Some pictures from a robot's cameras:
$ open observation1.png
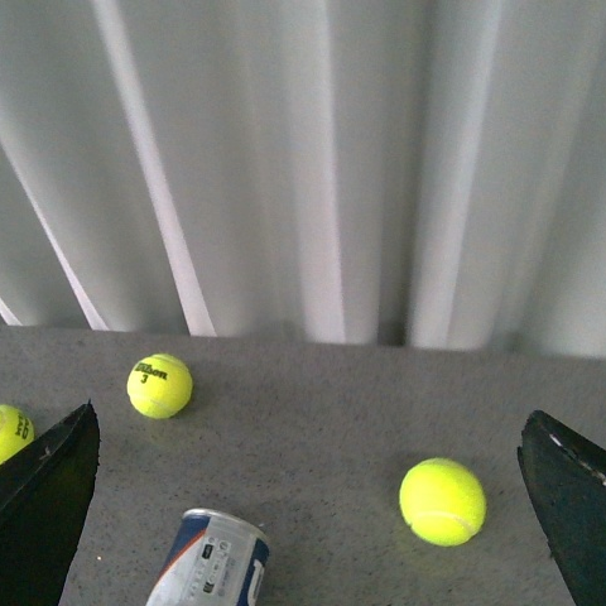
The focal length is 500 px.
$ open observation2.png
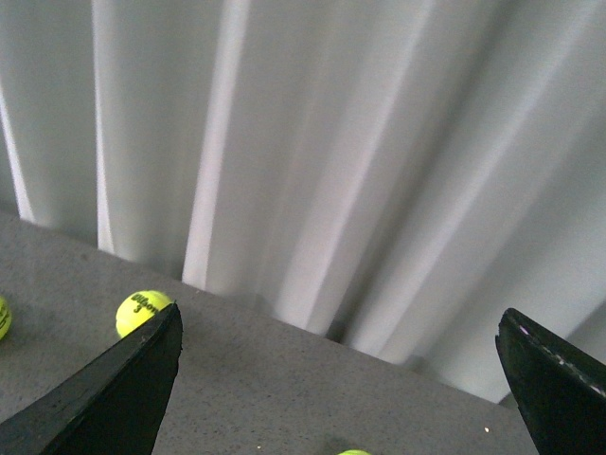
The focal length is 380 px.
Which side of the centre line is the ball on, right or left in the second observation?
left
